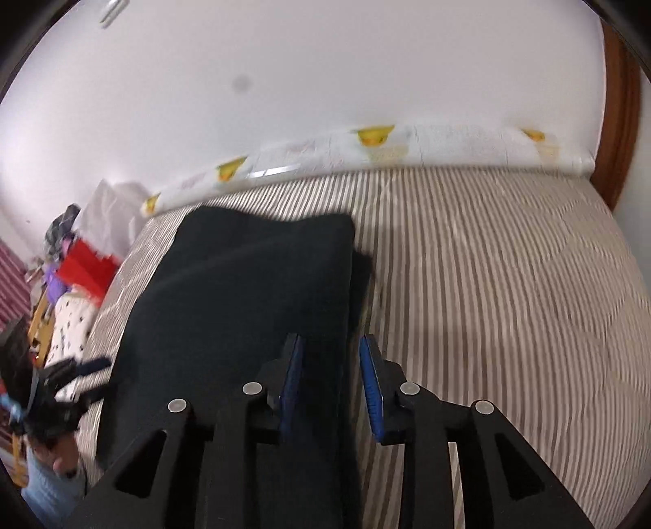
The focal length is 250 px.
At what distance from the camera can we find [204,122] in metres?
0.33

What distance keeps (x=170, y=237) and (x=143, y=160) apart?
0.23m

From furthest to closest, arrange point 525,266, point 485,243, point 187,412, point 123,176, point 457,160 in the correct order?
point 123,176, point 457,160, point 485,243, point 525,266, point 187,412

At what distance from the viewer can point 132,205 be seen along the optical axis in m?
0.47

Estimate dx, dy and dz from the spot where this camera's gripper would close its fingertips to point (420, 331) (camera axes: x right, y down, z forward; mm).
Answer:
(68, 5, 48)

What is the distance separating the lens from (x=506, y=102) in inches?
8.49

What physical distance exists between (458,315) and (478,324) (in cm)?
1.8

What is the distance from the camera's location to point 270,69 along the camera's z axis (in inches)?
10.05

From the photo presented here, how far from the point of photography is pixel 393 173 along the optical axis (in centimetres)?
29.9

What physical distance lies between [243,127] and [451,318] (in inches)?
15.47

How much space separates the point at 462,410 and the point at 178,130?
52.9 centimetres

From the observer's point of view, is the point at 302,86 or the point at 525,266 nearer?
the point at 525,266

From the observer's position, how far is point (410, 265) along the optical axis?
8.44 inches

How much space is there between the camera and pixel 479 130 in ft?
0.81

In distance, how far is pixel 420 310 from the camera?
0.19 meters

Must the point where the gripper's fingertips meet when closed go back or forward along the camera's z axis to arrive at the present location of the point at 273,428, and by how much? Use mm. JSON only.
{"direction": "back", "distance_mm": 66}

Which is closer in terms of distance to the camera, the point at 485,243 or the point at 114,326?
the point at 485,243

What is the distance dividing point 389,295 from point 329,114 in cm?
27.1

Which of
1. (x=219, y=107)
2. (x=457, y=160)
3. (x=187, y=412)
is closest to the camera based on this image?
(x=187, y=412)

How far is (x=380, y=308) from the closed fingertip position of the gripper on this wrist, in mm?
82

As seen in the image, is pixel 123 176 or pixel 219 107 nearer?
pixel 219 107

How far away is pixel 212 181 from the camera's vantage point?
381 millimetres

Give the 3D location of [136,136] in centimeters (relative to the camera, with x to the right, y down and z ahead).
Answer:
(-40.4, -29.5, 34.7)

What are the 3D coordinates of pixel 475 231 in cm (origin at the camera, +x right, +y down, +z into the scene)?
(14.3, -4.4, 21.3)

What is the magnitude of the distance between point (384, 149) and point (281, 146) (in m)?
0.16

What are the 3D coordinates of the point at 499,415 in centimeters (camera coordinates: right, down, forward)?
(5.5, 4.5, 5.8)

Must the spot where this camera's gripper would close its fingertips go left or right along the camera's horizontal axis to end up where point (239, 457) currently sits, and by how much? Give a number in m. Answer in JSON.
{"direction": "left", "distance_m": 0.023}
